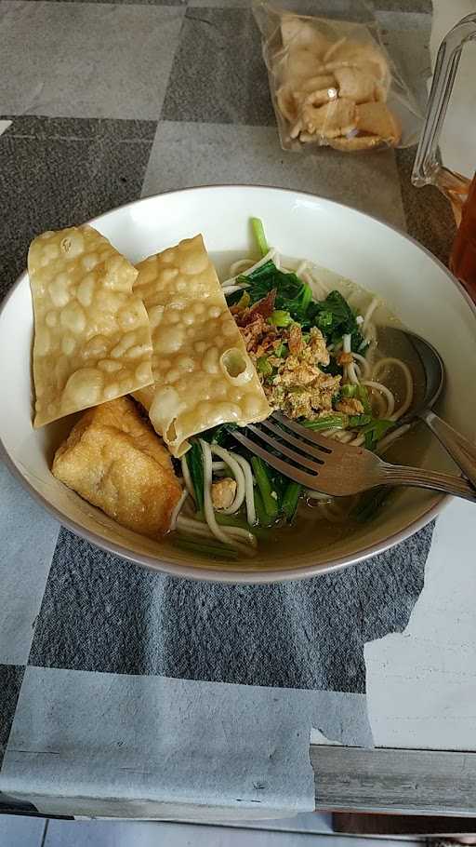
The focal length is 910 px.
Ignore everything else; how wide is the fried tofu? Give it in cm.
4 cm.

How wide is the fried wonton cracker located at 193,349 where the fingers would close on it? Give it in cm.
4 cm.

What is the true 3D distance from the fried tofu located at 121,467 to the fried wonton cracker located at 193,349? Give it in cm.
6 cm.

